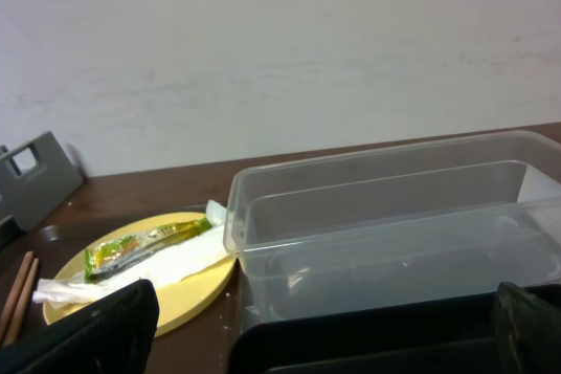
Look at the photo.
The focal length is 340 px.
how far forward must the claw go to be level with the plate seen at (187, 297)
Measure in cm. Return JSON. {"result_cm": 18.3}
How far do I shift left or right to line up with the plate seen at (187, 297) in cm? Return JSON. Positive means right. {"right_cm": -13.1}
